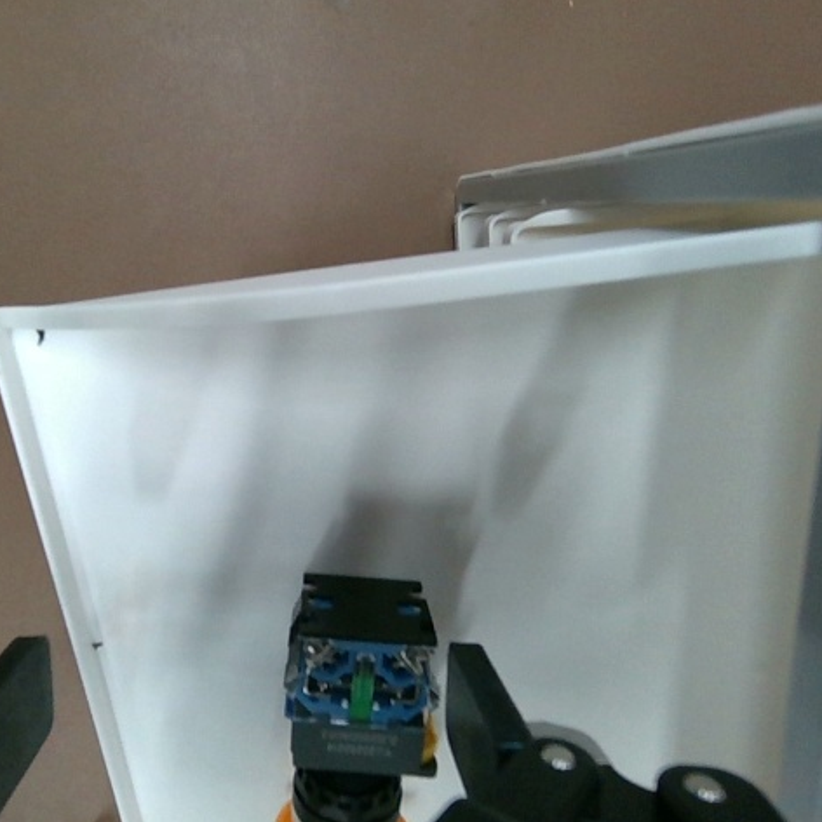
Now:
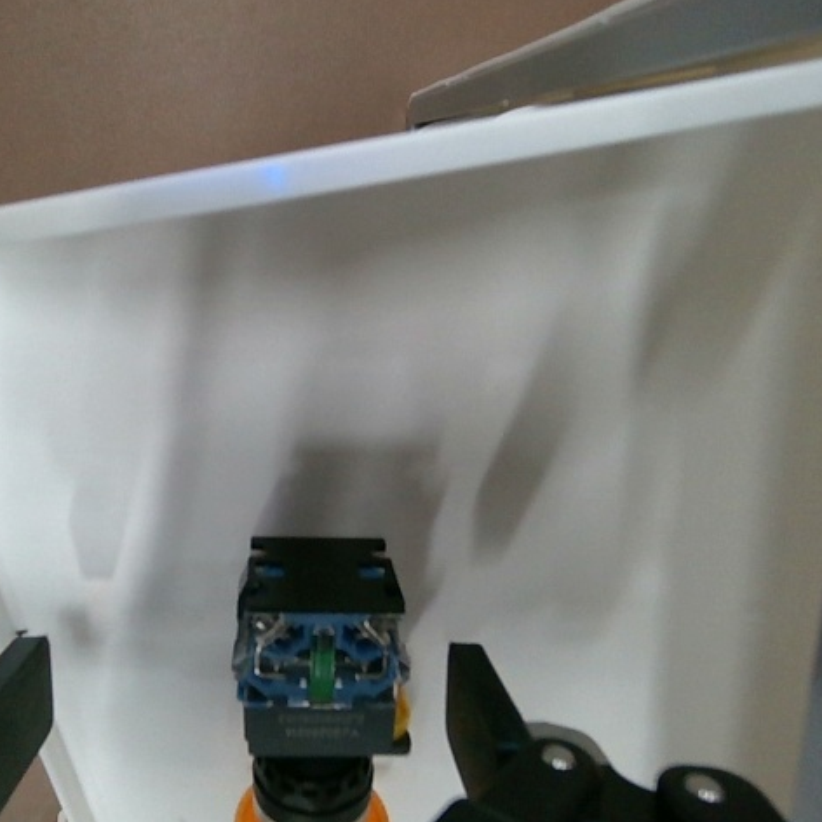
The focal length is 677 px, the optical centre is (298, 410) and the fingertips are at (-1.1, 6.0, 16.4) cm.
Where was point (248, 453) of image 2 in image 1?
[306, 502]
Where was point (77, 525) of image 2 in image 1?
[158, 552]
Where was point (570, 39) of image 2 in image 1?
[598, 162]
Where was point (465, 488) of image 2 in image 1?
[495, 541]
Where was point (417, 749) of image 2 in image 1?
[441, 772]
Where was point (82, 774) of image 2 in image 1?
[137, 780]
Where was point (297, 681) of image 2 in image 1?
[340, 701]
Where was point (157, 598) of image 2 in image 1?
[220, 620]
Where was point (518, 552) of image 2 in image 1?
[542, 594]
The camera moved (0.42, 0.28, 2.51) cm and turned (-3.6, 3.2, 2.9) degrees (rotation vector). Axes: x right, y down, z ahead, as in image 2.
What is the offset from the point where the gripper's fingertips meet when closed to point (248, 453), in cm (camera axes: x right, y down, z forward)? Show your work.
Same point in image 1: (306, 502)
Lens distortion: small
Corrected for the turn = (306, 502) rotated by (3.6, -3.2, -2.9) degrees = (272, 459)
Disparity in x = 272 - 248 = 24 px
Pixels from centre = 272 - 298 = -26 px
Depth = (focal length · move right - pixels from centre · move ahead) / disparity = (677 · 0.42 - (-26) · 2.51) / 24 = (284.34 - (-65.26)) / 24 = 349.6 / 24 = 14.6 cm
Right of the camera = (x - centre x) · depth / focal length = (248 - 298) · 14.6 / 677 = -1.1 cm
Down from the camera = (y - centre y) · depth / focal length = (453 - 410) · 14.6 / 677 = 0.9 cm
From the fingertips = (right, down, depth) - fingertips = (-1.1, 0.9, 14.6) - (-1.1, 6.0, 16.4) = (0.0, -5.1, -1.8) cm
Between the fingers? no
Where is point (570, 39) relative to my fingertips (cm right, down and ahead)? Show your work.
Same point in image 1: (598, 162)
Lens distortion: small
Corrected for the turn = (598, 162) rotated by (3.6, -3.2, -2.9) degrees = (547, 105)
Disparity in y = 105 - 39 = 66 px
Pixels from centre = 105 - 410 = -305 px
Depth = (focal length · move down - pixels from centre · move ahead) / disparity = (677 · 0.28 - (-305) · 2.51) / 66 = (189.56 - (-765.55)) / 66 = 955.11 / 66 = 14.5 cm
Right of the camera ≈ 5.9 cm
Down from the camera ≈ -8.1 cm
From the fingertips = (right, down, depth) - fingertips = (5.9, -8.1, 14.5) - (-1.1, 6.0, 16.4) = (7.0, -14.1, -1.9) cm
Between the fingers? no
